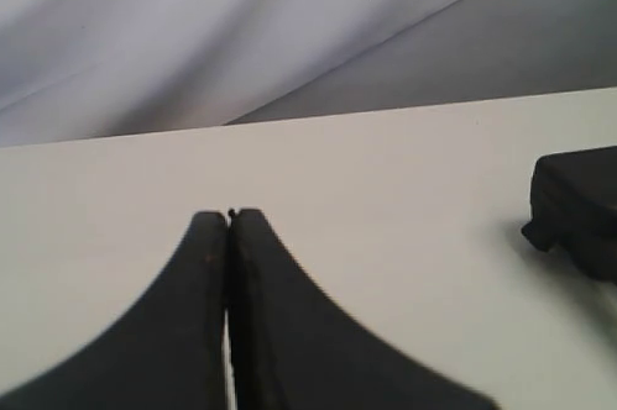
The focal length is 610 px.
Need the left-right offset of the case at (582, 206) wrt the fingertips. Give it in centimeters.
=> 23.3 centimeters to the right.
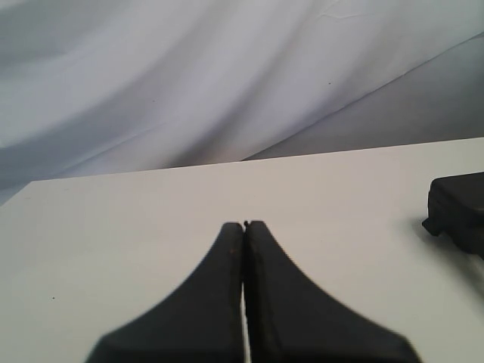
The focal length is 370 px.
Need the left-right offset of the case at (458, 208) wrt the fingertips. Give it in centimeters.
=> 23.1 centimeters to the right.
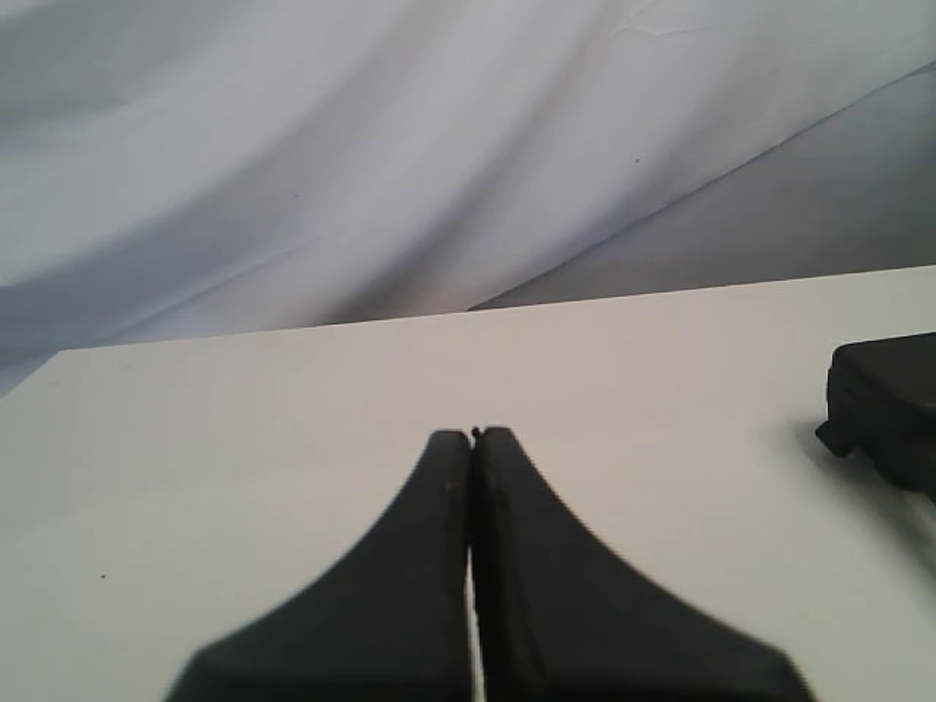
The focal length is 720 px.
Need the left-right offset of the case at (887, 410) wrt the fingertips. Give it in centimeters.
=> 23.0 centimeters to the right.
